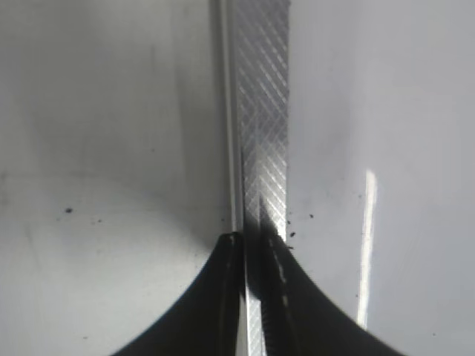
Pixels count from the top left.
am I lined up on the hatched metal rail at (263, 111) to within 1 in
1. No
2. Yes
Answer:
1. No
